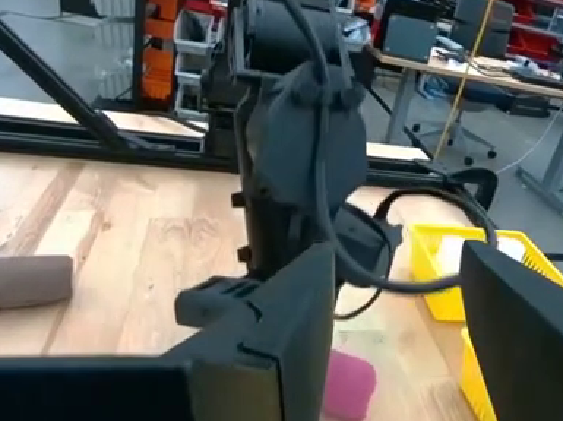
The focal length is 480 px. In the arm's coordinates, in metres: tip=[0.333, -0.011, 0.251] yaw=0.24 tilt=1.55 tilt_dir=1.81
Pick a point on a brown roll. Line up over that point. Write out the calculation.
Brown roll: pixel (5, 281)
Where the gripper would land: below the picture
Gap right in the picture ~ -0.252 m
Gap up in the picture ~ 0.221 m
Picture right, in the arm's axes = (cos(yaw), sin(yaw)) = (cos(0.24), sin(0.24)) = (0.971, 0.238)
Picture up, in the arm's axes = (-sin(yaw), cos(yaw)) = (-0.238, 0.971)
Move = gap right * picture right + gap up * picture up = -0.252 * (0.971, 0.238) + 0.221 * (-0.238, 0.971) = (-0.297, 0.155) m
Target = tip + move = (0.333, -0.011) + (-0.297, 0.155) = (0.036, 0.144) m
Distance to move = sqrt((-0.297)**2 + 0.155**2) = 0.335 m
Already lined up (within 0.02 m)? 0.335 >= 0.02, so no
